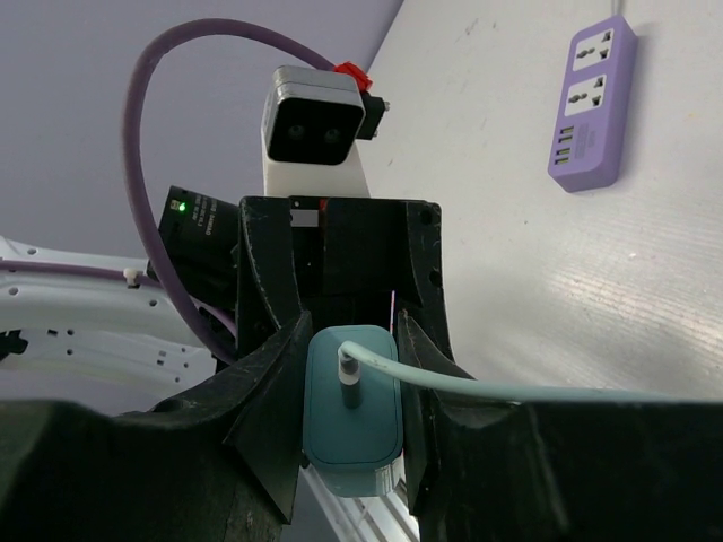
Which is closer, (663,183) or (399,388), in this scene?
(399,388)

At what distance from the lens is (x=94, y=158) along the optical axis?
2.187ft

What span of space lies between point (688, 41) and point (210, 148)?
25.83 inches

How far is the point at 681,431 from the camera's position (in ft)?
0.11

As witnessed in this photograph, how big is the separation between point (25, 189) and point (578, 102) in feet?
2.38

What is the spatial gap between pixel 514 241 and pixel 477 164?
124 millimetres

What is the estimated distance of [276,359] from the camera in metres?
0.10

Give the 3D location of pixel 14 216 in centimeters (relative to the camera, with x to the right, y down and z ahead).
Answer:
(-51.8, -7.6, 63.7)

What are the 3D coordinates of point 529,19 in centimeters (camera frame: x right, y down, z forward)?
(19.2, -30.2, 53.2)

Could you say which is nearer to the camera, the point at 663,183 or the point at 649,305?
the point at 649,305

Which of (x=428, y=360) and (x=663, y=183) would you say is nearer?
(x=428, y=360)

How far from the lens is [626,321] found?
331mm

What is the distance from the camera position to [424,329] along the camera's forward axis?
8.03 inches

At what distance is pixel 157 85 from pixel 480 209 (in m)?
0.54

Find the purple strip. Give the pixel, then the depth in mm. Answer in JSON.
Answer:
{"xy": [592, 107], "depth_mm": 383}

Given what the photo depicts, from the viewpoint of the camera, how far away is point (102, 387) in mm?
725

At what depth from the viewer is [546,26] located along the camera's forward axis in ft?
1.66

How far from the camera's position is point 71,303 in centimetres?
32.1
